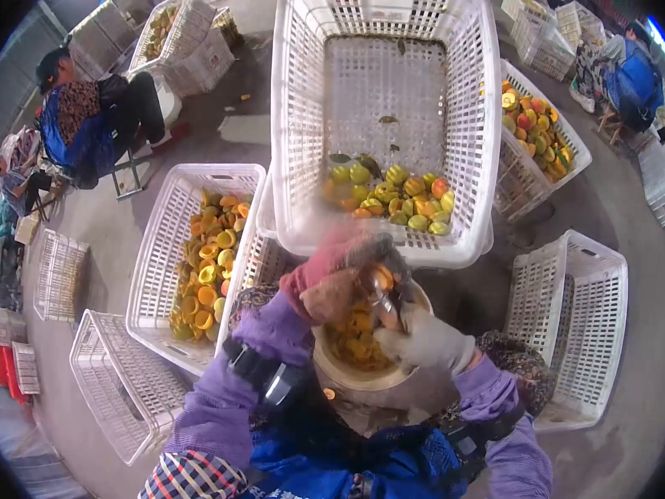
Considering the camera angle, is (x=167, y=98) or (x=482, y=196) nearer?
(x=482, y=196)

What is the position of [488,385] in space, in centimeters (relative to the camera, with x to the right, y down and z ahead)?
(18.6, 16.1, 23.1)

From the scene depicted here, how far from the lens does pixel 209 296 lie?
626 mm

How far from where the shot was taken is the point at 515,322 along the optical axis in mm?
617

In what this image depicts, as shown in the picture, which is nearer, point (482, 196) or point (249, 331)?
point (249, 331)

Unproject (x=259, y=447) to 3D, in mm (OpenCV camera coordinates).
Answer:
(-112, 300, 290)

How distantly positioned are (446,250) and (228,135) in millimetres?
1035

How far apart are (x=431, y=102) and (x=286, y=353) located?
628 millimetres

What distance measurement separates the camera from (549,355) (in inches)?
14.72

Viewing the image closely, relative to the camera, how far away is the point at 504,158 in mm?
608

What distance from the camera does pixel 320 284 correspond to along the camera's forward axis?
0.862ft

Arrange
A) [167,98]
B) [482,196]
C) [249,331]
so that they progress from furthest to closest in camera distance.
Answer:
1. [167,98]
2. [482,196]
3. [249,331]

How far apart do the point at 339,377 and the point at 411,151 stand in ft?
1.839

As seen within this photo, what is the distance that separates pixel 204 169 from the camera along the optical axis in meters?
0.608

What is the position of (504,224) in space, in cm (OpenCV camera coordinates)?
(59.6, -9.0, 73.5)

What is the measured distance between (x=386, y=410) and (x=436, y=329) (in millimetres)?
541

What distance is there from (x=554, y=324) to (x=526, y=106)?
62.9 centimetres

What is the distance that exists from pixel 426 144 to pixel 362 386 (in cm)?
58.4

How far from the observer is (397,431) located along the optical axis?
354mm

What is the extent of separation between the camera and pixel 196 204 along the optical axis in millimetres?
782

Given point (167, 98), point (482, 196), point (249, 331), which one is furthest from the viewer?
point (167, 98)

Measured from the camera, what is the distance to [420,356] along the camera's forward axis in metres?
0.256
